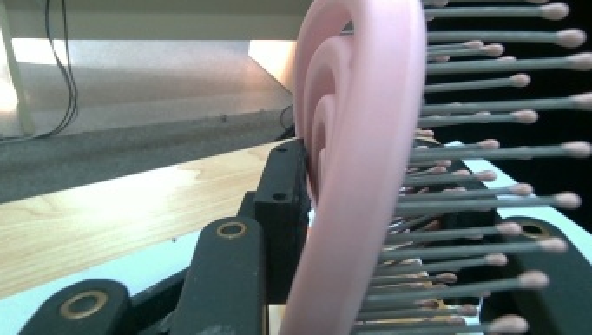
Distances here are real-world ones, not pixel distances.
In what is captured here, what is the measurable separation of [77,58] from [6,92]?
366mm

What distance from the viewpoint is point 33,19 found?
114.3 centimetres

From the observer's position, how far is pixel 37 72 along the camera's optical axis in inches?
54.66

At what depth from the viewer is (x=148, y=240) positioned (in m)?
0.30

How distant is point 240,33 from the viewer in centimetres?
152.3

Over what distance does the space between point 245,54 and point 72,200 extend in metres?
1.99

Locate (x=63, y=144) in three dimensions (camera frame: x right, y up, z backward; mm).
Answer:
(-791, 77, -1330)

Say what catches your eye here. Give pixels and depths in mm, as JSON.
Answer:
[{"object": "pink hairbrush", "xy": [342, 158], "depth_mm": 50}]

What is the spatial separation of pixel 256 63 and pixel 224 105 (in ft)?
1.64

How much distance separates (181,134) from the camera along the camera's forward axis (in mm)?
1507

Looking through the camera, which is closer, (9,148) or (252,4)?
(9,148)

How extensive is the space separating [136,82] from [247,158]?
59.79 inches

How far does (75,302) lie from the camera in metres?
0.06

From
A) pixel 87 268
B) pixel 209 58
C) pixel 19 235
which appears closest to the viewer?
pixel 87 268

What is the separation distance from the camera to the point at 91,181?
4.030 feet

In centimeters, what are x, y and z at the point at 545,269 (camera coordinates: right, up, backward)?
(4.3, -1.8, -6.2)

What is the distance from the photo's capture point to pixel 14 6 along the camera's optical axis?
1105 millimetres

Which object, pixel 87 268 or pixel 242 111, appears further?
pixel 242 111
